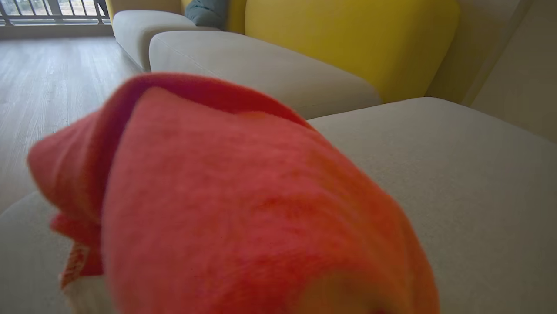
Along the viewing direction, how far away is the seat seen at (457, 183)? A rough figure will do. Write numbers in words.
Answer:
Twenty-four centimetres
From the camera's point of view, is pixel (478, 22) or pixel (482, 297) farther away?
Answer:
Pixel (478, 22)
From where this photo was taken, how far away is pixel (51, 66)? A rough figure will do. Write numbers in words.
Answer:
One hundred thirty centimetres
What is the depth value of pixel (443, 199)? A rough figure will do. Write numbers in words.
Answer:
Twenty-two centimetres
i need the depth for pixel (58, 80)
A rough figure will do. Write numbers in words.
Answer:
One hundred sixteen centimetres
Tell me how far into the scene pixel (55, 63) sits, measured from the camera. A rough figure will do. Write numbers in words.
Answer:
One hundred thirty-three centimetres
